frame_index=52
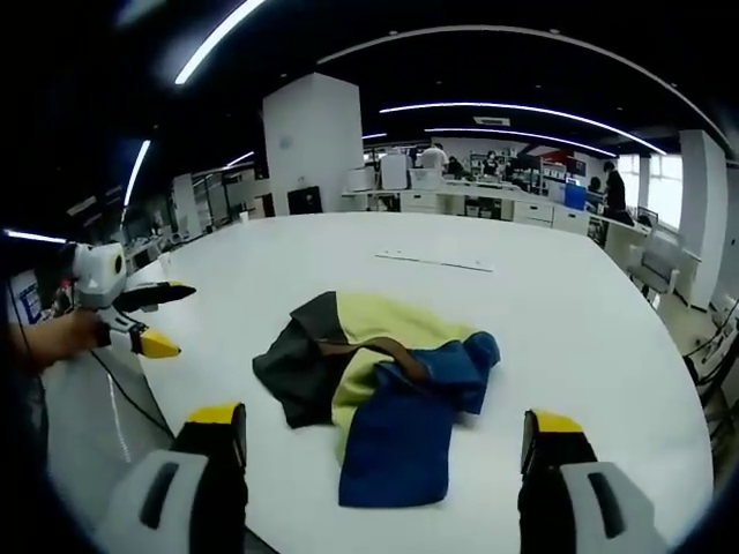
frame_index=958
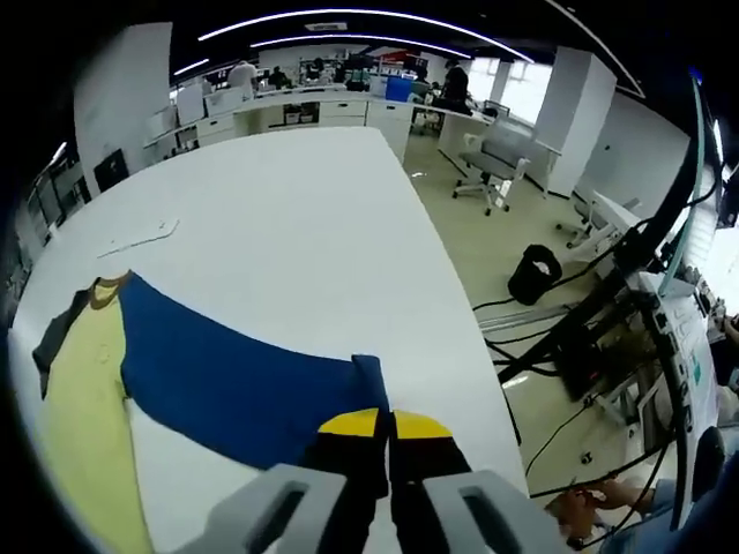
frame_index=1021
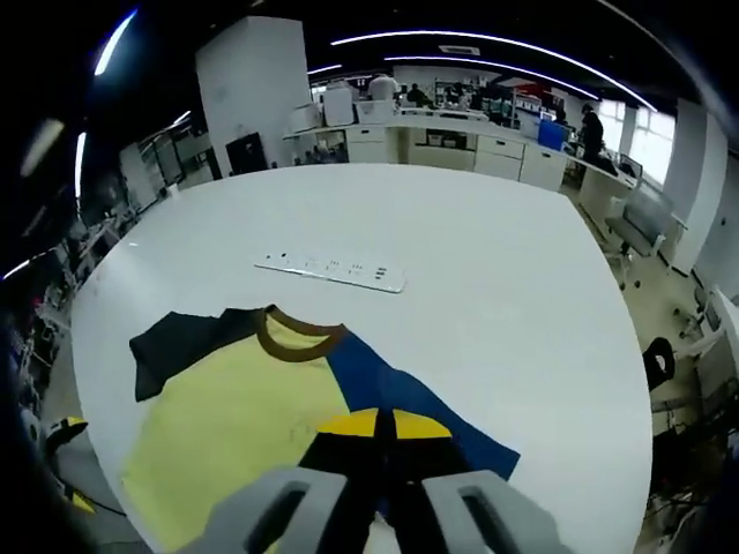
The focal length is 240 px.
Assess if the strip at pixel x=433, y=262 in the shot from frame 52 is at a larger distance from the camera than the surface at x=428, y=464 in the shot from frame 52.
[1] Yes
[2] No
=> 1
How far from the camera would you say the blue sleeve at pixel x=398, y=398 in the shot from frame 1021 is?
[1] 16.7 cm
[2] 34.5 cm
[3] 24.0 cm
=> 3
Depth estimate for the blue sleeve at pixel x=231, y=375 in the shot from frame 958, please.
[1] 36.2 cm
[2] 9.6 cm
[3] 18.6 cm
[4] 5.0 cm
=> 3
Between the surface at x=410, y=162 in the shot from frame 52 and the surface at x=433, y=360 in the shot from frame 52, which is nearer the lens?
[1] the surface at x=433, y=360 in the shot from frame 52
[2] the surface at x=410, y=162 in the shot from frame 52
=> 1
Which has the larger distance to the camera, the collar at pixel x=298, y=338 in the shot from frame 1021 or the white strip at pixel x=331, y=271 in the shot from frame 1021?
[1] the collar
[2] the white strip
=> 2
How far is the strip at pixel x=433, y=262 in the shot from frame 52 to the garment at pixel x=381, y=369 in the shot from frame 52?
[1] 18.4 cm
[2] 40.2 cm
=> 2
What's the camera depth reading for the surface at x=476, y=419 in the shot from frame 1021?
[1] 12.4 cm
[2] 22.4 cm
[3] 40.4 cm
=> 2
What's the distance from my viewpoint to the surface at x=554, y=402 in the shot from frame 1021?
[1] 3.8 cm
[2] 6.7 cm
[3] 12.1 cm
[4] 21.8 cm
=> 4
